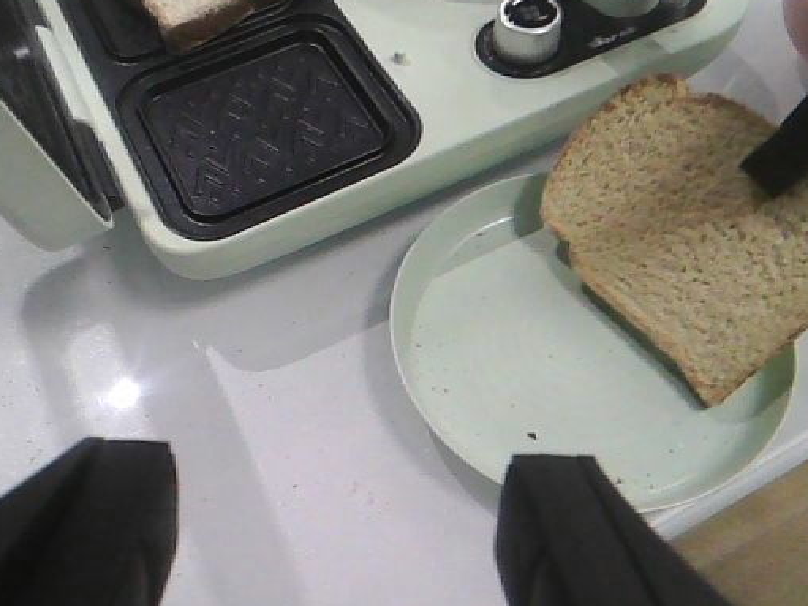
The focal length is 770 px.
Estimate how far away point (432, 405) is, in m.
0.365
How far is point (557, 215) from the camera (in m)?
0.388
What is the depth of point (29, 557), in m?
0.084
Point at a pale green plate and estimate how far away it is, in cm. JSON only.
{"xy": [513, 366], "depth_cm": 37.4}
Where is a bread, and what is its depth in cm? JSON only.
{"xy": [720, 269], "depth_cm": 34.8}
